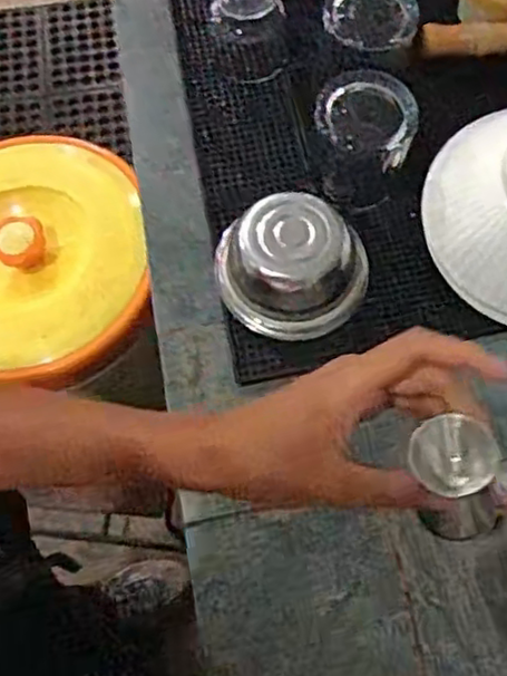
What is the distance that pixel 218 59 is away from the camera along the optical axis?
666 mm

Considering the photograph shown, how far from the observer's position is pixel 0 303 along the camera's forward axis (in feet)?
2.662

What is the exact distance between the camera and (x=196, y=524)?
1.854 feet

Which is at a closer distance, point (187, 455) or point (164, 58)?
point (187, 455)

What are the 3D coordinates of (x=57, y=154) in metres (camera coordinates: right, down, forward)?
(-0.230, -0.217, 0.852)

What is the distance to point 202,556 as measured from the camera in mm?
561

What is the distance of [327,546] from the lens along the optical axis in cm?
55.5

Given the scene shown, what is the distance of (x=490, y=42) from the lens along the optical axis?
659 mm

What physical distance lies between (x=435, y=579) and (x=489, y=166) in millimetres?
314

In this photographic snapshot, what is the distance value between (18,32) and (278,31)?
5.246 feet

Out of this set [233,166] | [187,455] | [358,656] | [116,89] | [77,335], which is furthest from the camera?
[116,89]

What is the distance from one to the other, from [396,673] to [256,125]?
451 millimetres

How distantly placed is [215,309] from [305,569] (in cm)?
21.3

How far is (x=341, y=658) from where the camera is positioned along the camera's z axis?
53.6 centimetres

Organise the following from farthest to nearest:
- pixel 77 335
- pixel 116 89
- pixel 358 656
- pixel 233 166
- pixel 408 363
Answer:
pixel 116 89 > pixel 77 335 > pixel 233 166 > pixel 358 656 > pixel 408 363

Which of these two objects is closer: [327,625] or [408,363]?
[408,363]

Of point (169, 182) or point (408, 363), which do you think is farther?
point (169, 182)

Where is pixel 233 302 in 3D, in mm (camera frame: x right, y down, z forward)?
(-16, -30, 599)

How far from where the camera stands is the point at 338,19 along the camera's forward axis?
0.610m

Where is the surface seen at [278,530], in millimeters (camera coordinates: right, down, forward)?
(19, 142, 561)

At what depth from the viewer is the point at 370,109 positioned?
0.582 m

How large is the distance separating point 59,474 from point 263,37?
0.420 meters

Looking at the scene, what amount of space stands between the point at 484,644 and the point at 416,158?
38.2 cm
